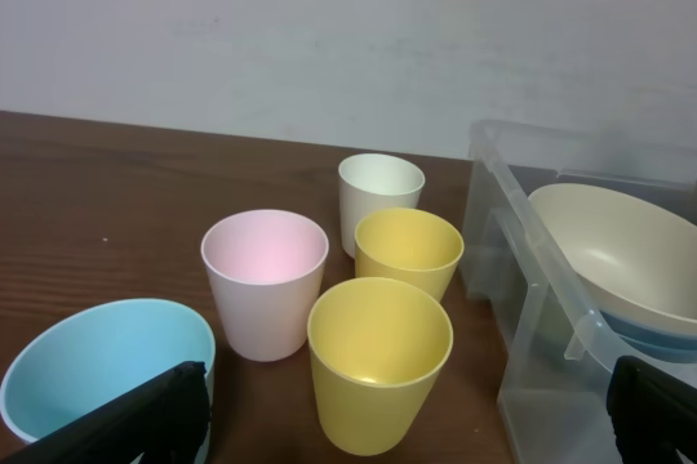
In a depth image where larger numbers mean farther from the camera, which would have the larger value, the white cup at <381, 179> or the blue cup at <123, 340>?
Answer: the white cup
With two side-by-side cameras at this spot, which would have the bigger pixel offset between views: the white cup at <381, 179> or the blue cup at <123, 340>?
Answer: the blue cup
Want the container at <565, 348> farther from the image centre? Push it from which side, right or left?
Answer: left
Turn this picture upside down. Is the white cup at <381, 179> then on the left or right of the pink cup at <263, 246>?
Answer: left
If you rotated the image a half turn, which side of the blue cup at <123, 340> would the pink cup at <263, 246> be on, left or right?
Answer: left
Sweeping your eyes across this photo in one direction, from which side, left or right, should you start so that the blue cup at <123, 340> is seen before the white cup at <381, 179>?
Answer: left
